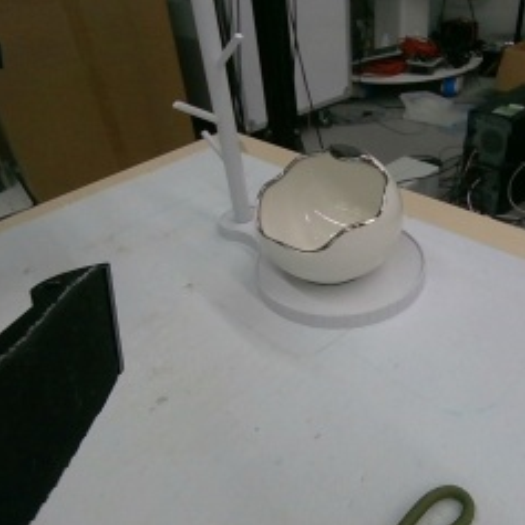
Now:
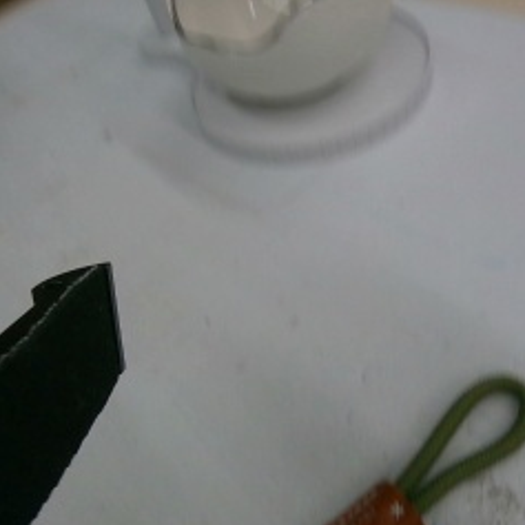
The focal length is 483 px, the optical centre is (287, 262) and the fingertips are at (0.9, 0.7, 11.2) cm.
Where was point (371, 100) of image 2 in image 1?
[384, 290]
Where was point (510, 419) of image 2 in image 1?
[455, 516]
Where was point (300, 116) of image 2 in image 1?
[332, 293]
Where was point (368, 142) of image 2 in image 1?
[377, 318]
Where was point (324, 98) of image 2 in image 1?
[350, 282]
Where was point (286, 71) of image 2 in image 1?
[331, 266]
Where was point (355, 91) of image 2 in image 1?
[372, 282]
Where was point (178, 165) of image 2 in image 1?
[241, 315]
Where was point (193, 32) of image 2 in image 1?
[271, 233]
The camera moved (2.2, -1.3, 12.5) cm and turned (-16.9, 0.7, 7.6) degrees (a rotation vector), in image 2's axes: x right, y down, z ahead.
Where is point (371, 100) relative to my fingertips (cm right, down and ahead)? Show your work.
Match in image 1: (384, 290)
Lens distortion: small
With the camera's turn undone = (384, 290) rotated by (16.9, -0.7, -7.6) degrees = (374, 133)
Disparity in y = 133 - 100 = 33 px
Pixels from centre = 133 - 262 = -129 px
Depth = (focal length · move down - pixels from centre · move ahead) / disparity = (483 · (-1.3) - (-129) · 12.5) / 33 = (-627.9 - (-1612.5)) / 33 = 984.6 / 33 = 29.8 cm
Right of the camera = (x - centre x) · depth / focal length = (371 - 287) · 29.8 / 483 = 5.2 cm
Down from the camera = (y - centre y) · depth / focal length = (100 - 262) · 29.8 / 483 = -10.0 cm
From the fingertips = (right, down, depth) - fingertips = (5.2, -10.0, 29.8) - (0.9, 0.7, 11.2) = (4.3, -10.7, 18.6) cm
Between the fingers? no
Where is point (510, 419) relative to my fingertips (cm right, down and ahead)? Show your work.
Match in image 1: (455, 516)
Lens distortion: small
With the camera's turn undone = (455, 516) rotated by (16.9, -0.7, -7.6) degrees = (453, 333)
Disparity in y = 333 - 419 = -86 px
Pixels from centre = 333 - 262 = 71 px
Depth = (focal length · move down - pixels from centre · move ahead) / disparity = (483 · (-1.3) - 71 · 12.5) / (-86) = (-627.9 - 887.5) / (-86) = -1515.4 / (-86) = 17.6 cm
Right of the camera = (x - centre x) · depth / focal length = (510 - 287) · 17.6 / 483 = 8.1 cm
Down from the camera = (y - centre y) · depth / focal length = (419 - 262) · 17.6 / 483 = 5.7 cm
From the fingertips = (right, down, depth) - fingertips = (8.1, 5.7, 17.6) - (0.9, 0.7, 11.2) = (7.2, 5.0, 6.4) cm
Between the fingers? no
